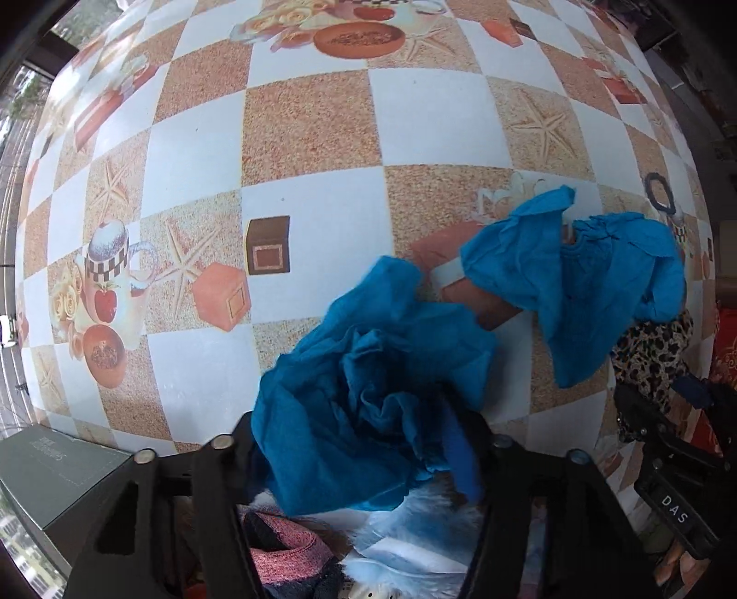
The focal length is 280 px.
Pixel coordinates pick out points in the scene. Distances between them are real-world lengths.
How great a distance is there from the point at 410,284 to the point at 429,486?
3.41 inches

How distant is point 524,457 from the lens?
6.6cm

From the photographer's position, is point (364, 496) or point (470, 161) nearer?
point (364, 496)

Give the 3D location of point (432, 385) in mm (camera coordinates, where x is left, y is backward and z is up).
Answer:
(-25, -95, -25)

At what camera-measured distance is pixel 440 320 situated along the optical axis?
0.304ft

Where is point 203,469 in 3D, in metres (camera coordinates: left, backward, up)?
(0.044, -0.062, -0.044)

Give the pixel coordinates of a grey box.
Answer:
(51, 479)

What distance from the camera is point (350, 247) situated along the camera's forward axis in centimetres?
9.6

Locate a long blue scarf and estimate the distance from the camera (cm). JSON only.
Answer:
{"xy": [576, 272], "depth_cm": 9.2}

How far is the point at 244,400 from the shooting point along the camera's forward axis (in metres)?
0.101

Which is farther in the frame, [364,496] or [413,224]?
[413,224]

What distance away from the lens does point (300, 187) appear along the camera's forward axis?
0.095 metres

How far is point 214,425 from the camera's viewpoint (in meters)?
0.102

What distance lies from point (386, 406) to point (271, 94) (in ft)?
0.433

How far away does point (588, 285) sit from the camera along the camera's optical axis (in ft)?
0.301

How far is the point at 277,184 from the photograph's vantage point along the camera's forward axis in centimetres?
9.4

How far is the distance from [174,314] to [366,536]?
0.441ft

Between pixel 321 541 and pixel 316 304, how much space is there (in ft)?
0.386
